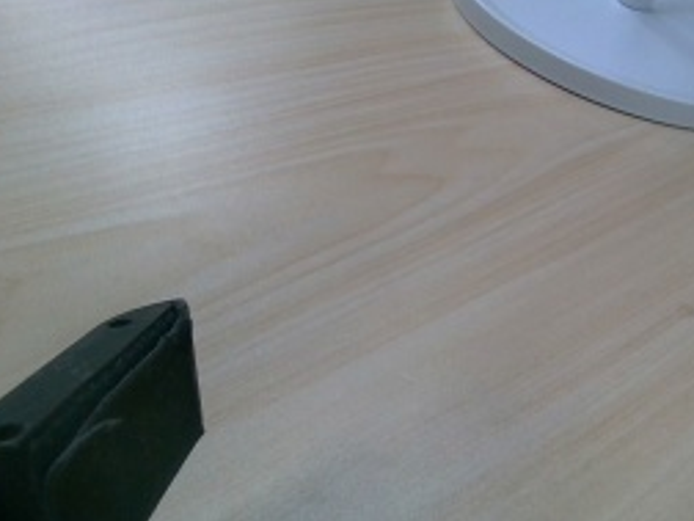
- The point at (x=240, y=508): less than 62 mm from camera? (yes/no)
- No
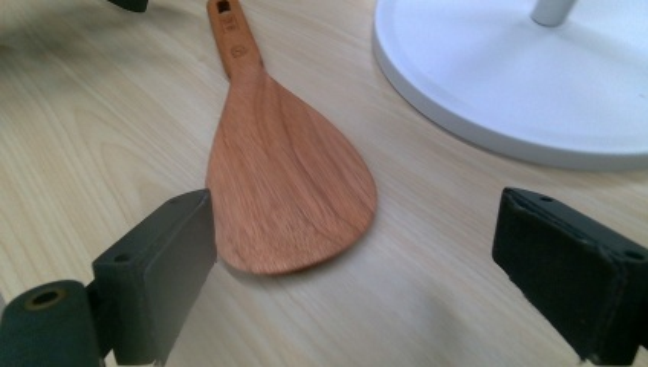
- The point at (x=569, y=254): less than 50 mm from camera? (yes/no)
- No
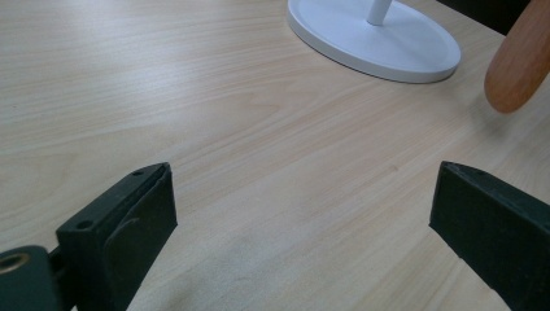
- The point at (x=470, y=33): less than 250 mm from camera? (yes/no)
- No
